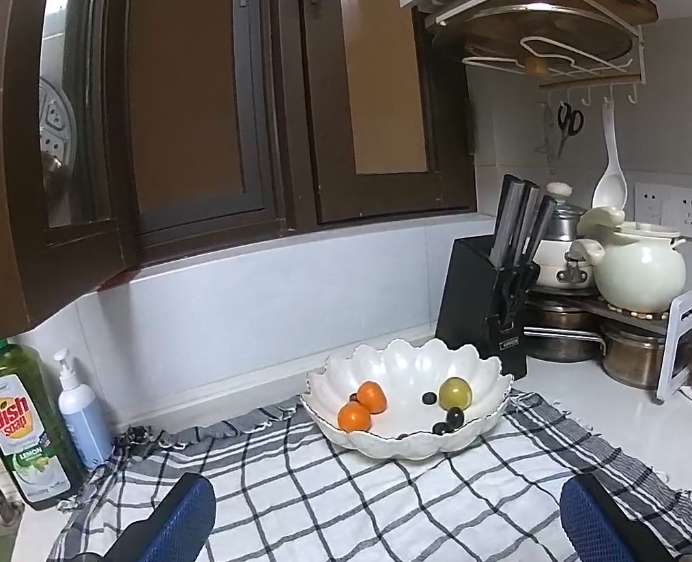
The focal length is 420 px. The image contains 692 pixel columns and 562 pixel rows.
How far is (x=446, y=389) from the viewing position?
548mm

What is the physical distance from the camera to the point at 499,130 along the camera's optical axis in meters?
0.767

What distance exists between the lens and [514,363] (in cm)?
62.3

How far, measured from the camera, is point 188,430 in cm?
56.6

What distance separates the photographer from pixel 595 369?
627mm

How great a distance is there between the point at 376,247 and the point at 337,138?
8.14 inches

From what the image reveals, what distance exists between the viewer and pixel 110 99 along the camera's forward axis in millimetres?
478

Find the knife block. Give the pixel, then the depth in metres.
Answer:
[478, 303], 0.600 metres

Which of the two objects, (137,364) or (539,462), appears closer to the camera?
(539,462)

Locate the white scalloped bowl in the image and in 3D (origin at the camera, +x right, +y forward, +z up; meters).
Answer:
[488,371], at (0.203, 0.563, -0.126)

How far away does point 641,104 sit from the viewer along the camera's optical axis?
0.591 metres

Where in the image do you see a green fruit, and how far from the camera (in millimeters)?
(456, 393), 540 millimeters

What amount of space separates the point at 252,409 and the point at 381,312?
274mm

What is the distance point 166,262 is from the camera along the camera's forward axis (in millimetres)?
608

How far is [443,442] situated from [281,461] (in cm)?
21.1

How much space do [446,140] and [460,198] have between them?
12.6 centimetres

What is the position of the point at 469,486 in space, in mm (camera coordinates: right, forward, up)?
(132, 401, -221)

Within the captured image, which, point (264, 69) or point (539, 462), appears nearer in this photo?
point (539, 462)

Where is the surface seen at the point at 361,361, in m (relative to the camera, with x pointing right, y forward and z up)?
(0.024, 0.646, -0.126)

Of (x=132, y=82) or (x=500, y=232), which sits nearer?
(x=500, y=232)
